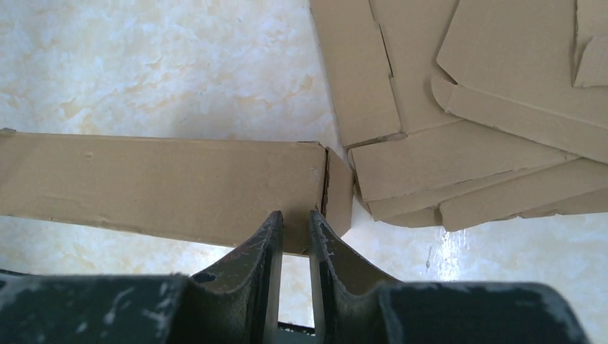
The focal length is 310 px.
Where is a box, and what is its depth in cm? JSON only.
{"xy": [195, 190], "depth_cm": 18.2}
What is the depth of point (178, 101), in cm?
40.1
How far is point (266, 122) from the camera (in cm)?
37.1
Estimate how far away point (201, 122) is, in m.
0.39
